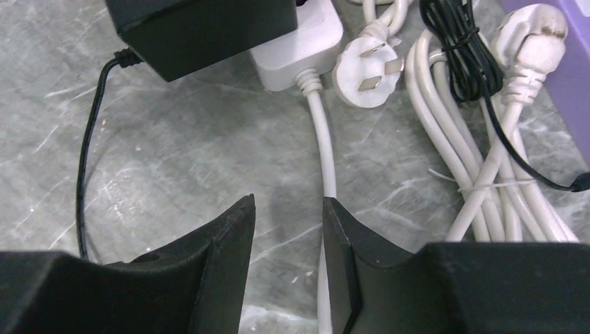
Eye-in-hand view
Question: From this camera angle, which side of the white power strip @ 304,50 should you search to find the purple socket strip @ 568,81: right or left?
Answer: right

Question: Say someone nudges the black adapter straight away from the middle of the picture. Would it slide left or right?
Answer: left

Question: If the white power strip @ 304,50 were pulled directly toward the purple socket strip @ 568,81, would it move to the left or right in the image?
Answer: right

Question: Is the right half of the image free of the black adapter?
Answer: yes

